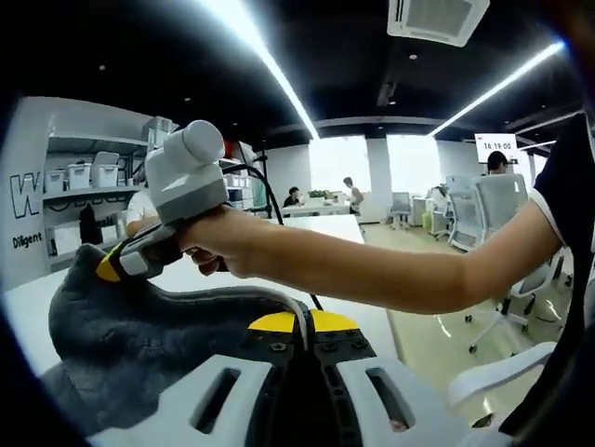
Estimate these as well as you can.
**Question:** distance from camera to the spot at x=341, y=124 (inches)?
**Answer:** That's 192.7 inches.

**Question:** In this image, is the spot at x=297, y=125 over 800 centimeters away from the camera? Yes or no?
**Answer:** No.

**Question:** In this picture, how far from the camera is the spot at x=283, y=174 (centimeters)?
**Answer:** About 558.2 centimeters from the camera.

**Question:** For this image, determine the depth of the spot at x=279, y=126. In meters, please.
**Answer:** I'd estimate 4.509 meters.

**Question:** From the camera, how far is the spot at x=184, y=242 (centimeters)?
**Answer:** Maybe 14.3 centimeters.

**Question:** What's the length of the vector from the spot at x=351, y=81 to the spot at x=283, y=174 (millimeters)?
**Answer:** Estimated: 3235 millimeters.

